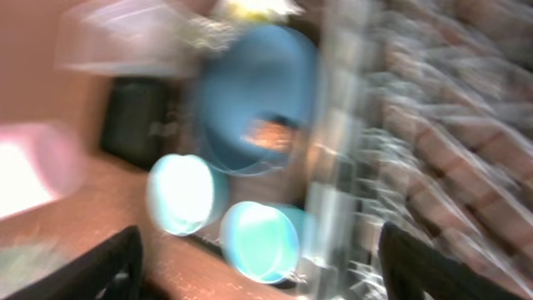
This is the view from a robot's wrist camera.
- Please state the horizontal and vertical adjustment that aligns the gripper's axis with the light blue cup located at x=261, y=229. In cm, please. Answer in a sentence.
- The alignment correction needed for the light blue cup located at x=261, y=229 in the gripper's own frame is 0.3 centimeters to the left and 14.0 centimeters down.
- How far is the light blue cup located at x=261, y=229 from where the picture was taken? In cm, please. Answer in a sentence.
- By my estimate, the light blue cup located at x=261, y=229 is 30.7 centimeters from the camera.
